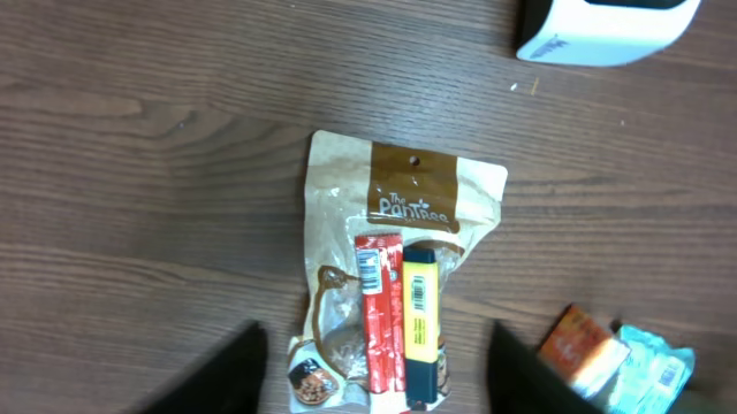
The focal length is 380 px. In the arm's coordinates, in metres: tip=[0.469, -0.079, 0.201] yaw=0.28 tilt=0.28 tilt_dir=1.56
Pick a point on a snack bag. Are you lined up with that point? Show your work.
Snack bag: pixel (395, 196)
Where the gripper would land: (348, 210)
Error right in the image ≈ 0.033 m
Error up in the image ≈ 0.009 m
Image right, in the arm's axes = (cos(yaw), sin(yaw)) = (cos(0.28), sin(0.28)) = (0.961, 0.276)
Image up, in the arm's axes = (-sin(yaw), cos(yaw)) = (-0.276, 0.961)
Move = error right * image right + error up * image up = 0.033 * (0.961, 0.276) + 0.009 * (-0.276, 0.961) = (0.029, 0.018) m
Goal = tip + move = (0.469, -0.079) + (0.029, 0.018) = (0.498, -0.061) m
Length of the move = sqrt(0.029^2 + 0.018^2) = 0.034 m
Lined up (within 0.02 m)? 0.034 >= 0.02, so no
